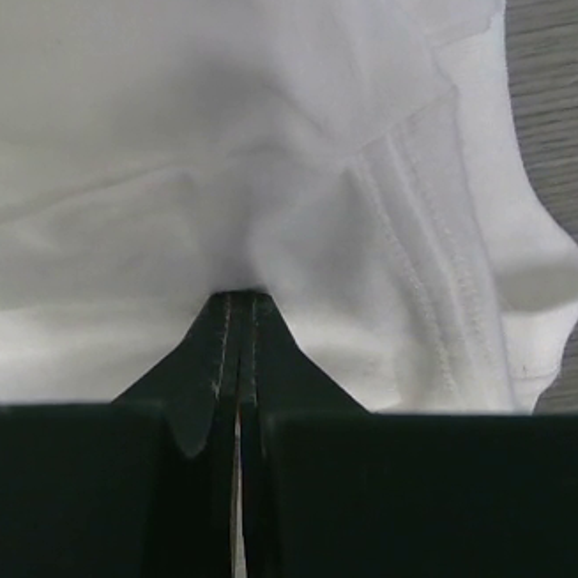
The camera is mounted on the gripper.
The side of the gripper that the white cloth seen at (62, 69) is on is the left.
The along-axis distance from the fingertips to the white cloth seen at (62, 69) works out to 0.6 centimetres.
